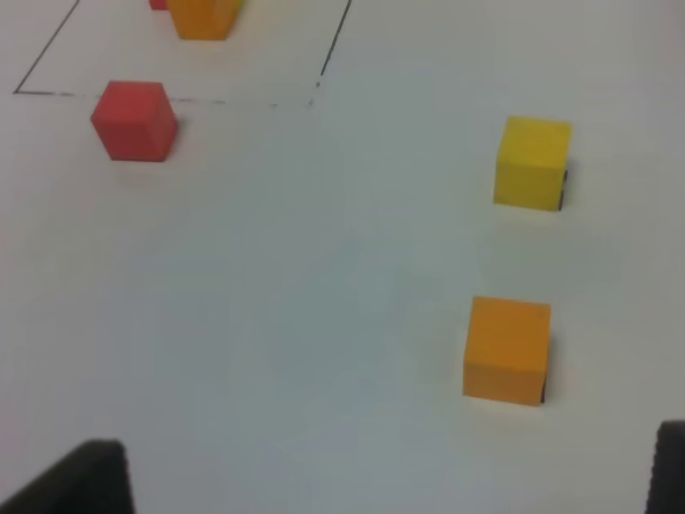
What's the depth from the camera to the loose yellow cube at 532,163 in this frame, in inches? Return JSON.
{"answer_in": 16}
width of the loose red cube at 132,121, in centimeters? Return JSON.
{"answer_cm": 6}
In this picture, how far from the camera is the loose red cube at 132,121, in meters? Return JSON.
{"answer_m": 0.46}
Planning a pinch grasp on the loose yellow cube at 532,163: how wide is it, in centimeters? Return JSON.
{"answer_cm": 4}
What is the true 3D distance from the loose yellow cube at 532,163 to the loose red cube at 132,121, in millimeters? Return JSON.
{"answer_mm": 250}
